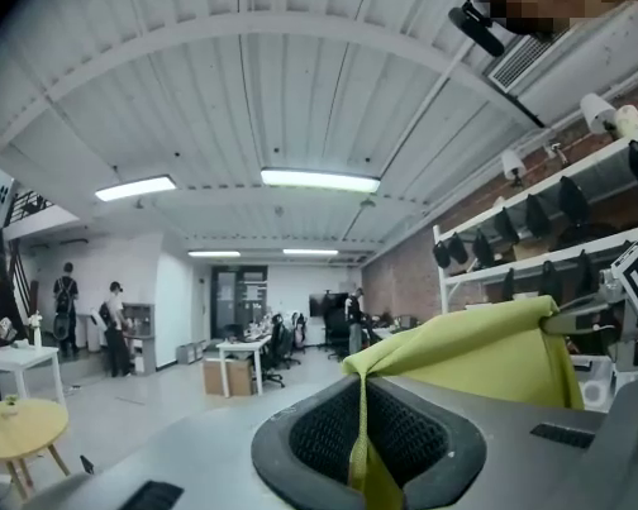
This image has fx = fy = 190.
How much distance separates the camera from the cardboard box? No need to be exact. Reply in plain English. Answer: Maybe 233 cm.
Does pixel column 477, row 211 appear closer to the camera than pixel column 279, row 386 in this picture? Yes or no? Answer: yes
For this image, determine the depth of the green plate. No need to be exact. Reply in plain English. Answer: I don't see a green plate.
Estimate the camera's range to pixel column 495, row 241. No need to be exact. Reply in plain English. Answer: It's 122 cm away.
